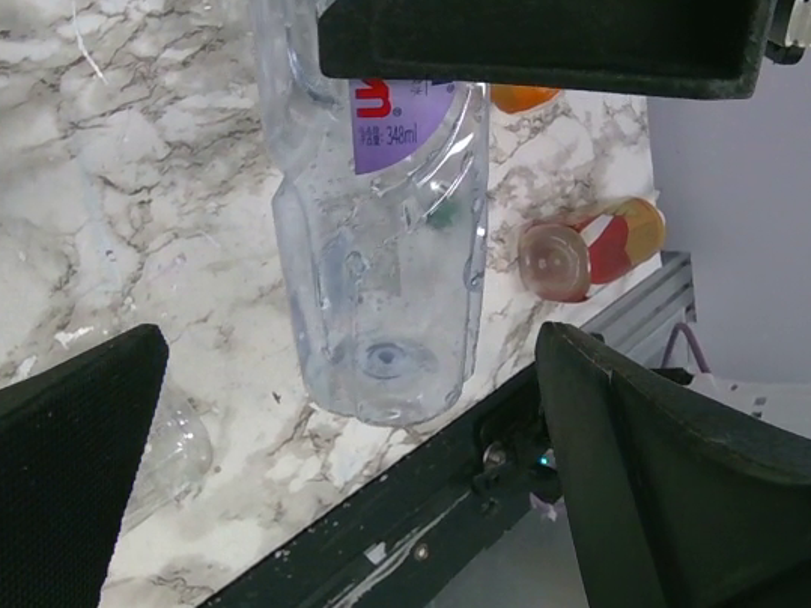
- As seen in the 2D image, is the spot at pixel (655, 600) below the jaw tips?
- yes
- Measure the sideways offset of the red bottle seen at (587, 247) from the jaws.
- right 17.1 centimetres
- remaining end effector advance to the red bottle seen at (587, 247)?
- about 24.7 centimetres
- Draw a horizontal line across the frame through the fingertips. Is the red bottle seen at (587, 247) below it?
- no
